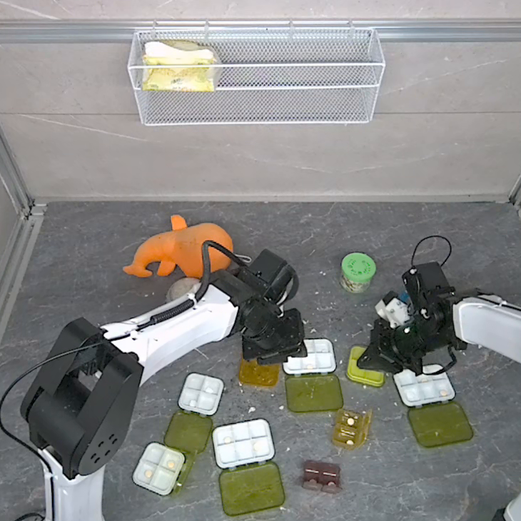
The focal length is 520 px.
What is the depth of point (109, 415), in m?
0.485
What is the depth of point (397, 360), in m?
0.849
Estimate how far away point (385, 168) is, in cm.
119.4
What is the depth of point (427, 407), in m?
0.911
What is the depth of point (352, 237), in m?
1.168
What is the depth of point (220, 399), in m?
0.918
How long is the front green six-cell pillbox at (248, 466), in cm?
14.3
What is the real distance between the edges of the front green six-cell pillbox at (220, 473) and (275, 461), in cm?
9.0
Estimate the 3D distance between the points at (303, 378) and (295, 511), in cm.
21.9
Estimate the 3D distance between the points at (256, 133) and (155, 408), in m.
0.598
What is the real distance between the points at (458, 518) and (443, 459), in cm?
8.8
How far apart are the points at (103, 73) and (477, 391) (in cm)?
91.7
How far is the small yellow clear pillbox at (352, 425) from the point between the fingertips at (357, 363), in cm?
11.0
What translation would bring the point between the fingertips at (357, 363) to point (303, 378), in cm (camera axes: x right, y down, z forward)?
-9.8, 2.8, 0.2
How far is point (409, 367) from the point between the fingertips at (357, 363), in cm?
10.7
